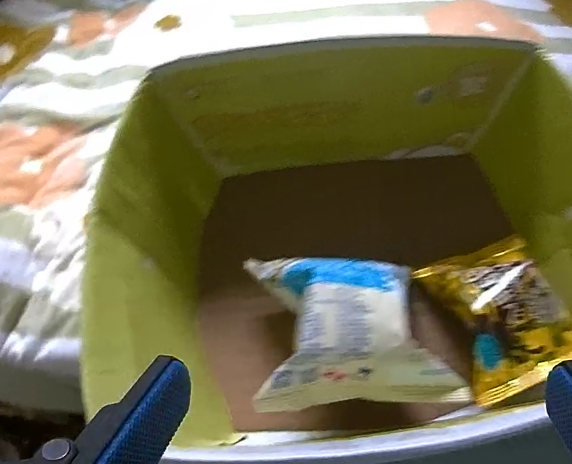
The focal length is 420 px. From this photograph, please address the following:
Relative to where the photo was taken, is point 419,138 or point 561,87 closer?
point 561,87

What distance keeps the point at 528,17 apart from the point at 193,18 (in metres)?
0.820

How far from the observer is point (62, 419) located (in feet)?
2.729

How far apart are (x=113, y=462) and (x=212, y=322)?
224 mm

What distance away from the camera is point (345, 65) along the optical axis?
0.924ft

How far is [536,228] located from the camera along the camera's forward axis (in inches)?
11.40

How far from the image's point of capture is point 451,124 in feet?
1.072

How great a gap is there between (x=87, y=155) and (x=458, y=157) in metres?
0.624

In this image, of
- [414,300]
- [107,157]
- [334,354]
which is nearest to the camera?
[334,354]

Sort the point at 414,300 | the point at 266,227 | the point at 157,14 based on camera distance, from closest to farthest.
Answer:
the point at 414,300
the point at 266,227
the point at 157,14

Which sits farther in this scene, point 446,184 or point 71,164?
point 71,164

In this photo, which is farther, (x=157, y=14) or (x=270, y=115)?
(x=157, y=14)

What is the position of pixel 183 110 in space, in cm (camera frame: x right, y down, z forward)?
(-8.0, -9.1, 30.4)

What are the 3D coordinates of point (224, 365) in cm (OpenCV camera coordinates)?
(-4.4, 9.0, 27.5)

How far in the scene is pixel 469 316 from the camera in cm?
23.4

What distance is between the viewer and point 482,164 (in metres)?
0.342

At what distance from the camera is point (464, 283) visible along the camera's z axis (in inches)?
9.80

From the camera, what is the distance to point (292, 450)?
0.151 metres

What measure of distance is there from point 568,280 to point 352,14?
800mm

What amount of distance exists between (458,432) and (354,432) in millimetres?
115

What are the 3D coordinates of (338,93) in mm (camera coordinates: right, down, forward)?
(36, -104, 301)

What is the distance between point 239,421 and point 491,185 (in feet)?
0.916

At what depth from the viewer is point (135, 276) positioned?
9.03 inches
